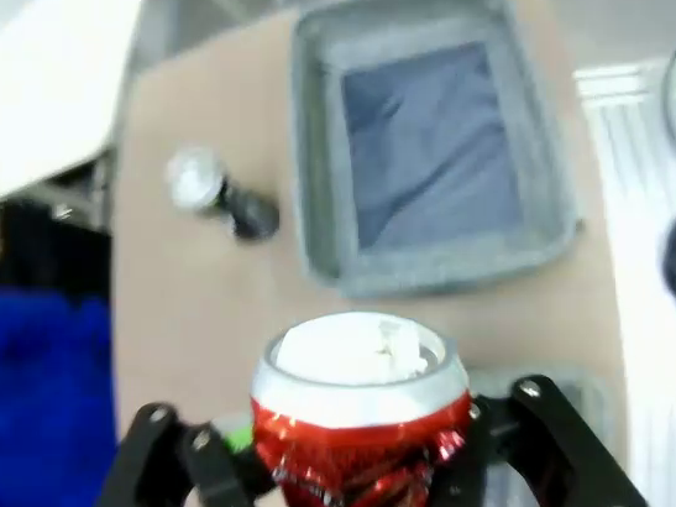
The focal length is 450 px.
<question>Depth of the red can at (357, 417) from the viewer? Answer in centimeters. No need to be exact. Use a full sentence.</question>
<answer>The red can at (357, 417) lies at roughly 9 centimeters from the camera.</answer>
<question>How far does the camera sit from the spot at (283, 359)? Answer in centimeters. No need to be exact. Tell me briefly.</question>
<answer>The spot at (283, 359) is at a depth of 11 centimeters.</answer>
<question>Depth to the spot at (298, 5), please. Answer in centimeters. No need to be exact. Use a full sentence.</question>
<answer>The distance between the camera and the spot at (298, 5) comes out to 165 centimeters.</answer>
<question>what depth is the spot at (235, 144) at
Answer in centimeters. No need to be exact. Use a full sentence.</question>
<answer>From the lens, the spot at (235, 144) is about 52 centimeters away.</answer>
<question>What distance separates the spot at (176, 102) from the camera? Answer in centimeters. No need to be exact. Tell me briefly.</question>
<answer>The depth of the spot at (176, 102) is 57 centimeters.</answer>
